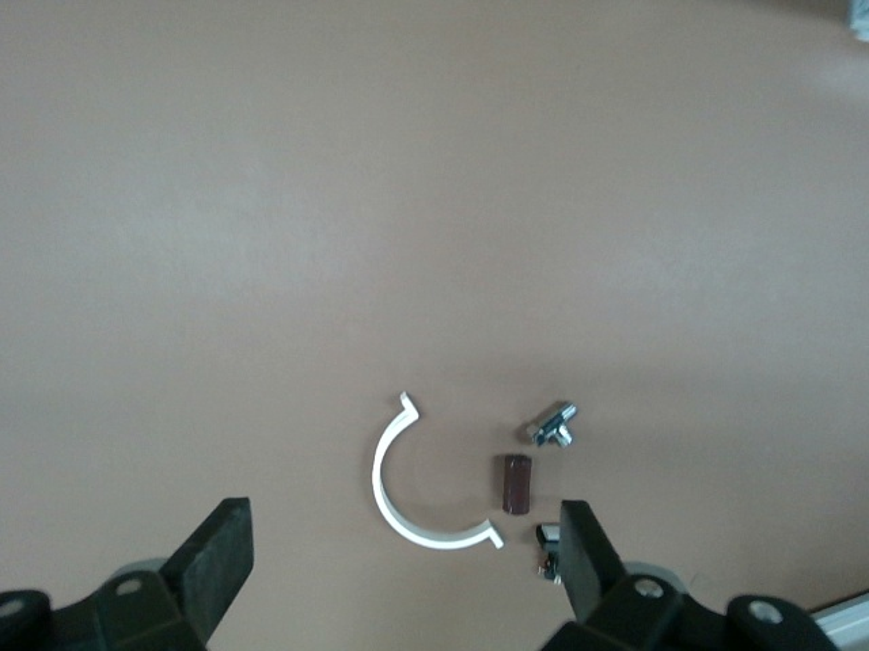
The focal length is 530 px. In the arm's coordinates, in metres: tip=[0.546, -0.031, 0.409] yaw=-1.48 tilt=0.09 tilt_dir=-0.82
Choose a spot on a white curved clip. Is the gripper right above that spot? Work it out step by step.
White curved clip: at (484, 532)
Where the gripper would land: (404, 376)
Gap right in the picture ~ 0.082 m
Gap up in the picture ~ -0.175 m
Picture right, in the arm's axes = (cos(yaw), sin(yaw)) = (cos(-1.48), sin(-1.48)) = (0.091, -0.996)
Picture up, in the arm's axes = (-sin(yaw), cos(yaw)) = (0.996, 0.091)
Move = gap right * picture right + gap up * picture up = 0.082 * (0.091, -0.996) + (-0.175) * (0.996, 0.091) = (-0.167, -0.098) m
Goal = tip + move = (0.546, -0.031) + (-0.167, -0.098) = (0.379, -0.129) m
Length of the move = sqrt((-0.167)**2 + (-0.098)**2) = 0.194 m
Lined up (within 0.02 m)? 0.194 >= 0.02, so no
